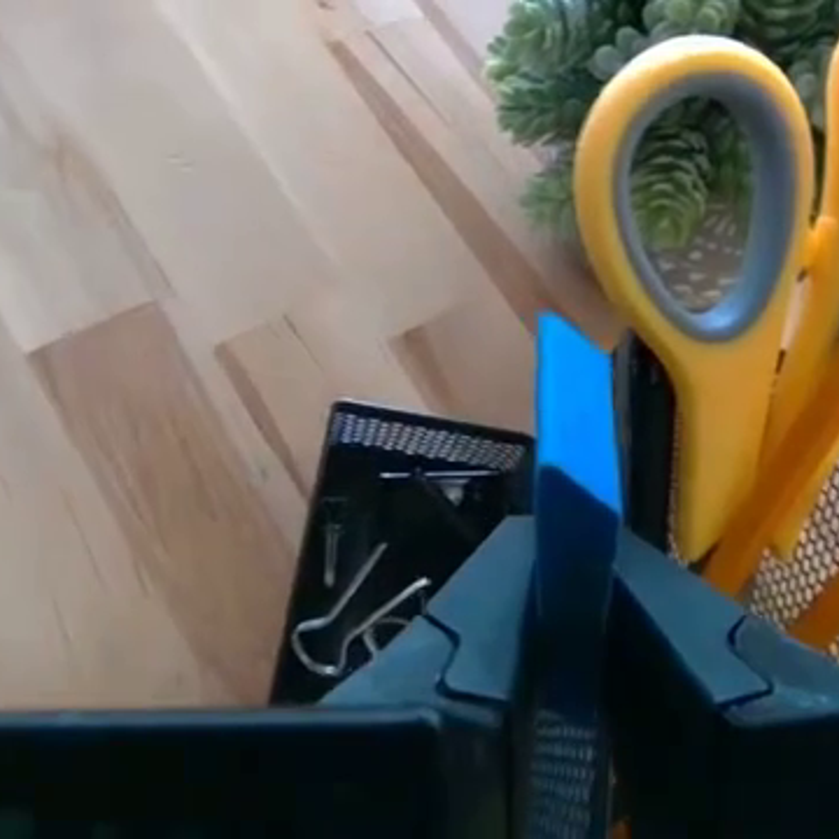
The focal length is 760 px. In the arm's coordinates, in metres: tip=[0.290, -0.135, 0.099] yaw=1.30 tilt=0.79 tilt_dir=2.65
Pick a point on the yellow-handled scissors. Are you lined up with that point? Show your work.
Yellow-handled scissors: at (718, 346)
Spot straight below the gripper: (447, 644)
Error right in the image ≈ 0.027 m
Error up in the image ≈ 0.037 m
Image right, in the arm's axes = (cos(yaw), sin(yaw)) = (cos(1.30), sin(1.30)) = (0.267, 0.964)
Image up, in the arm's axes = (-sin(yaw), cos(yaw)) = (-0.964, 0.267)
Move = error right × image right + error up × image up = 0.027 × (0.267, 0.964) + 0.037 × (-0.964, 0.267) = (-0.028, 0.036) m
Goal = tip + move = (0.290, -0.135) + (-0.028, 0.036) = (0.262, -0.099) m
Distance to move = √((-0.028)² + 0.036²) = 0.046 m
Lined up (within 0.02 m)? 0.046 ≥ 0.02, so no
